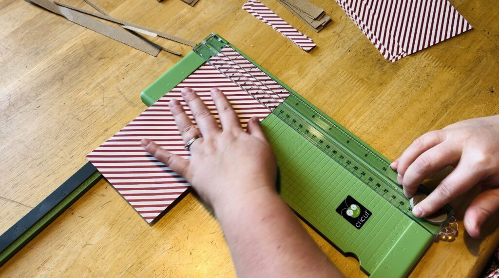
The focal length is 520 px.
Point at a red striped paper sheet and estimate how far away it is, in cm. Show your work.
Pixel: (164, 131)
Edges: (113, 186), (256, 67)
Apparent span = sqrt((256 - 113)^2 + (186 - 67)^2) = 186 px
Physical span ≈ 20.5 cm
Distance from the camera = focal length * physical span / apparent span = 520 * 20.5 / 186 = 57.3 cm
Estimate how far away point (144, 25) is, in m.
0.66
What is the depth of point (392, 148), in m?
0.57
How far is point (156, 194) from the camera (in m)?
0.55
